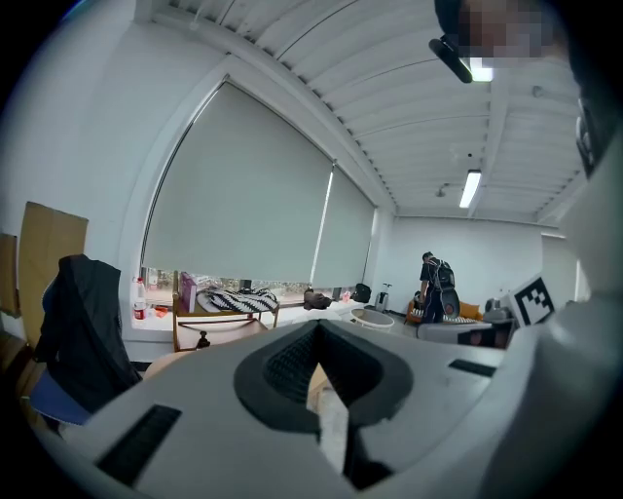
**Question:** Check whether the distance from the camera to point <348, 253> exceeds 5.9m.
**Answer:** No

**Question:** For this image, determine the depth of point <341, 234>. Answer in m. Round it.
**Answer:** Around 2.3m

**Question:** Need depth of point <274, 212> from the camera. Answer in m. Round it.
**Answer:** Around 1.5m

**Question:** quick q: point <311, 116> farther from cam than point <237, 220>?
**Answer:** Yes

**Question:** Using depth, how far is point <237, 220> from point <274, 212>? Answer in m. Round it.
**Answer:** Around 0.4m

